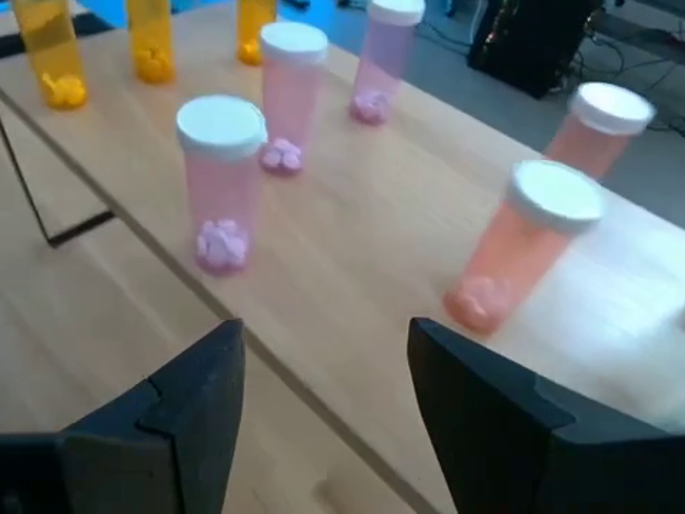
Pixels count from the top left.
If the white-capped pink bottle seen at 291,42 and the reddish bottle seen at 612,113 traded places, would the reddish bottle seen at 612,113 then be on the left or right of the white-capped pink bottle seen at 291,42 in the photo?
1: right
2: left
2
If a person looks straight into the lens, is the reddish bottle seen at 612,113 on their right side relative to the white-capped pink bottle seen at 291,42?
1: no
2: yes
1
